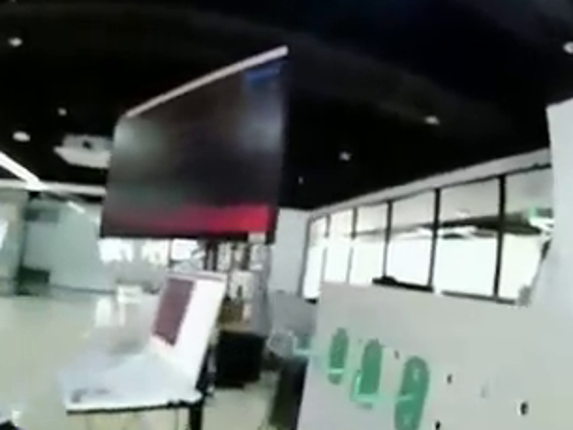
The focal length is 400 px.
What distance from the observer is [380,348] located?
242 mm

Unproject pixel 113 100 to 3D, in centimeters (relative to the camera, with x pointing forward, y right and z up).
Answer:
(334.2, -153.5, 111.8)

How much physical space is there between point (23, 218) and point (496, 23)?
5475 millimetres

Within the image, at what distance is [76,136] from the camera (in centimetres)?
406.8

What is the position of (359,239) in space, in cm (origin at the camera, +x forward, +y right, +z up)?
(534.6, 99.3, -31.1)

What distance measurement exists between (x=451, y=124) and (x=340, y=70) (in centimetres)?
119.5

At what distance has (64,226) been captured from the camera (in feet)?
15.113

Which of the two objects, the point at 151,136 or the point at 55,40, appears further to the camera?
the point at 55,40

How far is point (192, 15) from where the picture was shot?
227.6 centimetres

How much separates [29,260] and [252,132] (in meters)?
4.977

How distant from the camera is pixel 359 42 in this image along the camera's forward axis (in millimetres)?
2471

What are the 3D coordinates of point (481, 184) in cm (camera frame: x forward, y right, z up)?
(393.3, 209.7, 39.9)

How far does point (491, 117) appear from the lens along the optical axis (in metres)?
3.020

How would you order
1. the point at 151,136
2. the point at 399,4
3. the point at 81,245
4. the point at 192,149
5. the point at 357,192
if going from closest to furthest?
the point at 192,149
the point at 151,136
the point at 399,4
the point at 81,245
the point at 357,192

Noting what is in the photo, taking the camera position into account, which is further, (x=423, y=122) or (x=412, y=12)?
(x=423, y=122)

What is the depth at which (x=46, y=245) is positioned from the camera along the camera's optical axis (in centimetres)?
448.4

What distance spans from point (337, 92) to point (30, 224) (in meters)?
4.114

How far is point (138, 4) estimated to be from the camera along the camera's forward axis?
2131 millimetres

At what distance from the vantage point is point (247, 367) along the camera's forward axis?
3794 millimetres

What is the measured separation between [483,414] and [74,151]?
502.4 centimetres

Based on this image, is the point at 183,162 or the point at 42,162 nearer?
the point at 183,162

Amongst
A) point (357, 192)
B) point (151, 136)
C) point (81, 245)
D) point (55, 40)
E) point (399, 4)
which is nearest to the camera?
point (151, 136)

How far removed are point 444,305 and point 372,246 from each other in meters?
5.086
